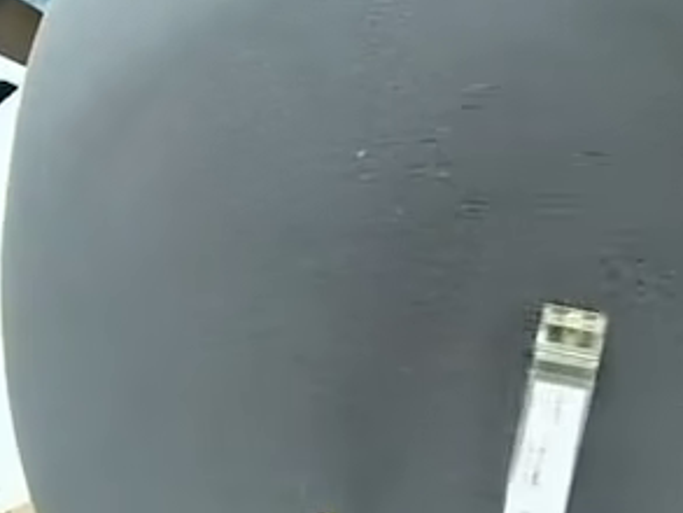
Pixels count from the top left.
- Compute the depth of the module located at (551, 425) in camera coordinates.
[A] 16cm
[B] 10cm
[C] 28cm
- B
- Depth reading at the spot at (402, 427)?
[A] 24cm
[B] 6cm
[C] 12cm
[D] 50cm
- C
- Is the spot at (574, 92) less than 7cm from the camera?
[A] No
[B] Yes
- A
- The spot at (667, 325) or the spot at (294, 269): which one is farther away from the camera?
[A] the spot at (667, 325)
[B] the spot at (294, 269)
- B
- Let me know whether the spot at (99, 444) is farther from the camera than 7cm.
[A] Yes
[B] No
- A
- What's the 3D distance the module located at (551, 425) to the spot at (252, 339)?
[A] 8cm
[B] 15cm
[C] 26cm
[D] 47cm
- A
